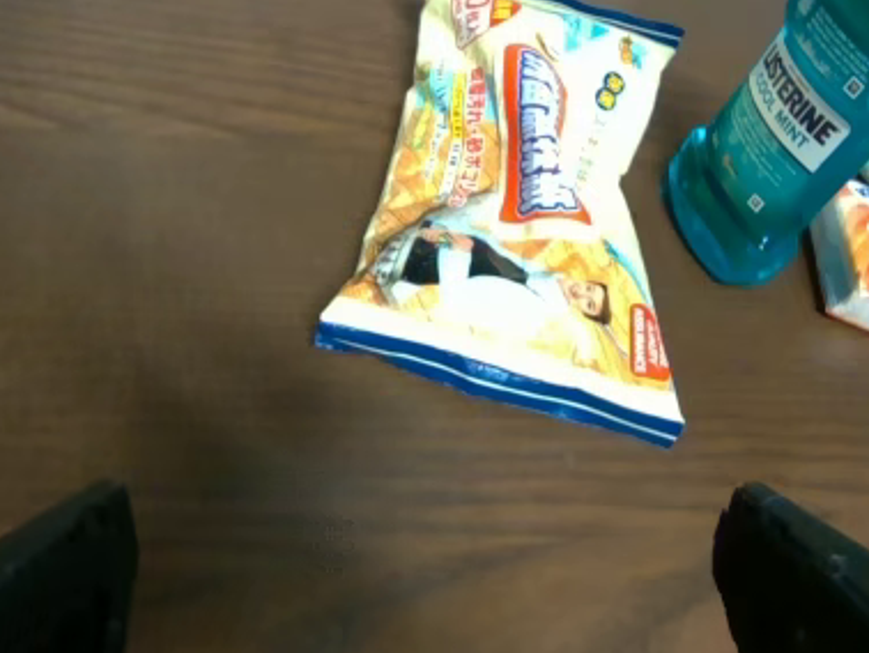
**Question:** Was the camera aimed too far left to have the bottle located at (x=867, y=54) centred? Answer in JSON.
**Answer:** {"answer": "yes"}

**Question:** To centre the bottle located at (x=867, y=54) in a zoomed-in view, which direction should the image itself be dragged, right or left? Answer in JSON.
**Answer:** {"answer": "left"}

